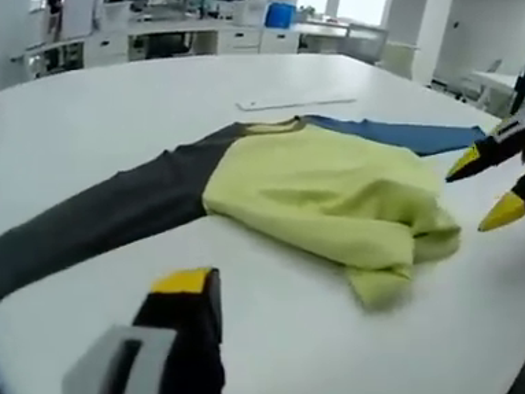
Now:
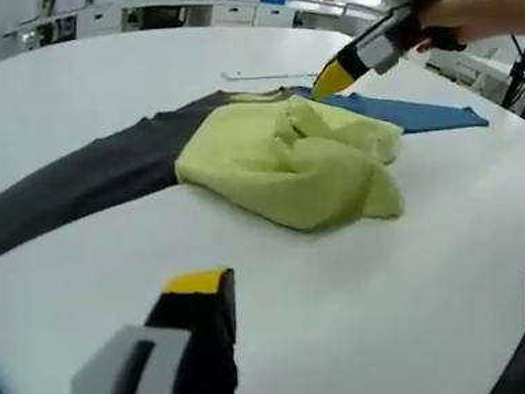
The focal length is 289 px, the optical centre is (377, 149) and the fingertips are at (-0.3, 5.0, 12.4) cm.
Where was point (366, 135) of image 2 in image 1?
[385, 162]
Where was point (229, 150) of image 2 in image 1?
[254, 181]
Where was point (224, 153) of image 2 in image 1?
[249, 184]
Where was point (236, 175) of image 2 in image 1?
[264, 206]
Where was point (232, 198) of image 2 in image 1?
[263, 229]
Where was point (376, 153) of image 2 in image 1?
[397, 180]
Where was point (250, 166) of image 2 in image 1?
[277, 197]
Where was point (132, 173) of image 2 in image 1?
[159, 206]
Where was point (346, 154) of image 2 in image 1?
[371, 184]
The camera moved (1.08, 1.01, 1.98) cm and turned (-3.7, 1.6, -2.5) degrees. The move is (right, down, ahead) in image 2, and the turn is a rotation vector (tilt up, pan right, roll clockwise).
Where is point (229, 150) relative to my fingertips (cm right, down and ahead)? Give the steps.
Match in image 1: (254, 181)
Lens distortion: too large to triangulate
Estimated depth: about 29.4 cm
Right of the camera: about -16.5 cm
Down from the camera: about 0.1 cm
Offset = (right, down, depth) - fingertips = (-16.5, 0.1, 29.4) - (-0.3, 5.0, 12.4) = (-16.2, -4.9, 17.0) cm
Would closing now pinch that exact spot? no
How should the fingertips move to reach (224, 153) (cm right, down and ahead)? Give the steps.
Match in image 1: (249, 184)
Lens distortion: too large to triangulate
Estimated depth: about 28.5 cm
Right of the camera: about -16.7 cm
Down from the camera: about 0.4 cm
Offset = (right, down, depth) - fingertips = (-16.7, 0.4, 28.5) - (-0.3, 5.0, 12.4) = (-16.4, -4.6, 16.1) cm
Would closing now pinch that exact spot? no
